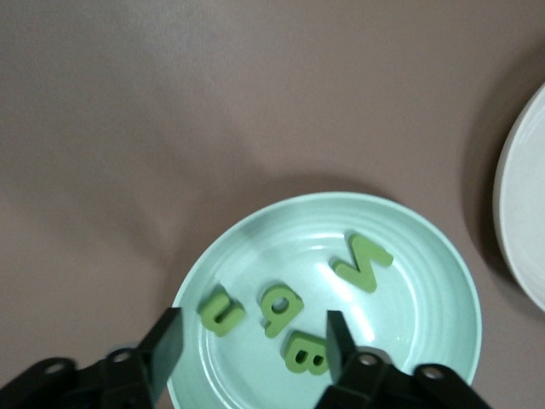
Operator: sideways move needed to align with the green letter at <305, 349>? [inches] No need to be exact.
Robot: 1 inch to the right to line up with the green letter at <305, 349>.
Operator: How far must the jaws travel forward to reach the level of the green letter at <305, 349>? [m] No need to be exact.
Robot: About 0.05 metres.
